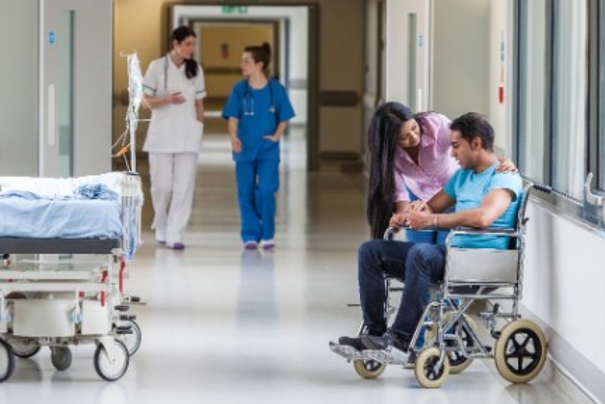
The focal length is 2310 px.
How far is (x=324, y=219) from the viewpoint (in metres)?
20.5

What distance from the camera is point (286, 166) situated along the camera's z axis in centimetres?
3069

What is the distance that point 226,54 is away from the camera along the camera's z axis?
60.7 m

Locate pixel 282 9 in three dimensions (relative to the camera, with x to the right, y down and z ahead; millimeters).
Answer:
(-366, -3472, 41687)

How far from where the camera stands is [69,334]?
32.0 ft

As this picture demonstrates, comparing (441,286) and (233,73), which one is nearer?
(441,286)

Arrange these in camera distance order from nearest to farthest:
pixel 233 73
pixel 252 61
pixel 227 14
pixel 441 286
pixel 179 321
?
pixel 441 286, pixel 179 321, pixel 252 61, pixel 227 14, pixel 233 73

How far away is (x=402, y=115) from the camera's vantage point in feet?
33.3

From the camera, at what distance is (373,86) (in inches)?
1136

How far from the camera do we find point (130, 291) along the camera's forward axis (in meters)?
13.9

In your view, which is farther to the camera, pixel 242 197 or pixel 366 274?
pixel 242 197

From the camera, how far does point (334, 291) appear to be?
14157mm

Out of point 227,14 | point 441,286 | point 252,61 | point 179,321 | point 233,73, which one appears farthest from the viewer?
point 233,73

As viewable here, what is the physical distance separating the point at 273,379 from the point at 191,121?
6.82 meters

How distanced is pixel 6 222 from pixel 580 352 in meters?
2.47

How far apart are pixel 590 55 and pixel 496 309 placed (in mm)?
1212

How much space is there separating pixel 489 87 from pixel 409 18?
0.78m

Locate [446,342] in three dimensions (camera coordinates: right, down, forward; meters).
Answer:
(0.63, 0.61, 10.11)

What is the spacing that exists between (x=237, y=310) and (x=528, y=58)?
2303 mm

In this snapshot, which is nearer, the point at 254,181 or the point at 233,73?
the point at 254,181

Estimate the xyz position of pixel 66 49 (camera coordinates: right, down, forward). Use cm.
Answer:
(-155, -100, 1515)

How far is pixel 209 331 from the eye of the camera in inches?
471

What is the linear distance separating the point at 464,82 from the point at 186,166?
8.02 feet
